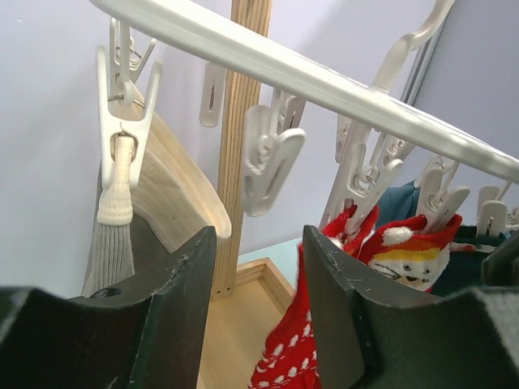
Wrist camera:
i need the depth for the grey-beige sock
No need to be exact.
12 centimetres
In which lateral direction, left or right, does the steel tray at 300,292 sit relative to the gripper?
Steel tray not found
